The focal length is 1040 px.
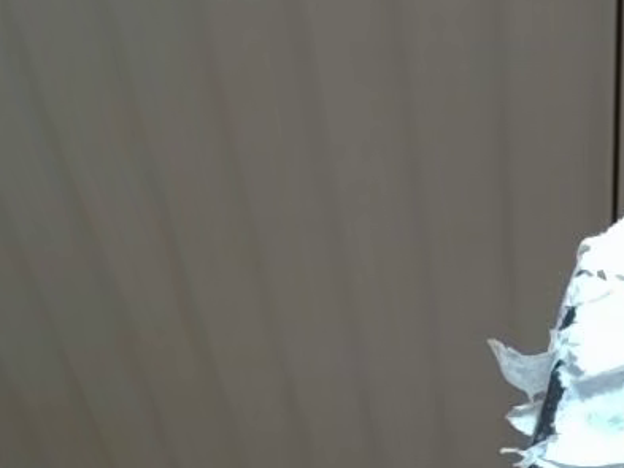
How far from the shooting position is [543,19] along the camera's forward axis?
0.456 meters

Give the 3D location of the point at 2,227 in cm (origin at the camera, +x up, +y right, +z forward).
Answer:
(0.2, -16.2, 62.3)

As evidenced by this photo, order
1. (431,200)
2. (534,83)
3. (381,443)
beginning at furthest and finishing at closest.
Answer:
(381,443) → (431,200) → (534,83)

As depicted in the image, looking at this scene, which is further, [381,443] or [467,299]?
[381,443]

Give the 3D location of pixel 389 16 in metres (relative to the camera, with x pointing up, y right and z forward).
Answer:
(0.097, 0.036, 0.479)

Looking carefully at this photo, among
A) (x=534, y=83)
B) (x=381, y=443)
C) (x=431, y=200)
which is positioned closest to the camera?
(x=534, y=83)

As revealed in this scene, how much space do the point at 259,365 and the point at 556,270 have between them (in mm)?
196

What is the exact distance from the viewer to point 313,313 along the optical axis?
1.968ft

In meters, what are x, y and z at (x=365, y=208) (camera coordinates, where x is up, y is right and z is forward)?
(0.013, 0.029, 0.546)

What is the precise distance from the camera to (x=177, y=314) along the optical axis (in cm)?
62.9

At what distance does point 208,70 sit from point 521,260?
0.179 m

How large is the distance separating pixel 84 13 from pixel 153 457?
12.38 inches

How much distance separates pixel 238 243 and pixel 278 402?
123 millimetres

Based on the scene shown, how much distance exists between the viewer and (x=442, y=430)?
0.632 meters

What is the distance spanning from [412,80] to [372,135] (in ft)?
0.125

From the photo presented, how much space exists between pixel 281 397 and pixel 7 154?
0.662ft

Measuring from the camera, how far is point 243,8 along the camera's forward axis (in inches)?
19.60

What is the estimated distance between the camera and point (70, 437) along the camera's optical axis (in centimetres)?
72.3

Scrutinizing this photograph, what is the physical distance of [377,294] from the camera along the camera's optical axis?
1.900 feet

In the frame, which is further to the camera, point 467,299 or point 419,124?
point 467,299

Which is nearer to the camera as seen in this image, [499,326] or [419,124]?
[419,124]

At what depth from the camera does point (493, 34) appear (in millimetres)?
468

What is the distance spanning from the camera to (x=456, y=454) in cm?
64.4
